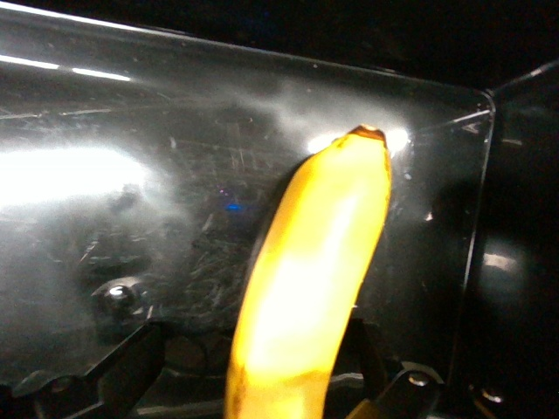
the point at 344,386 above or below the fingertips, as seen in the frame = below
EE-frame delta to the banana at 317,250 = 2 centimeters right; 6 centimeters up; 5 centimeters back
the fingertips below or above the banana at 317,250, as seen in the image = below
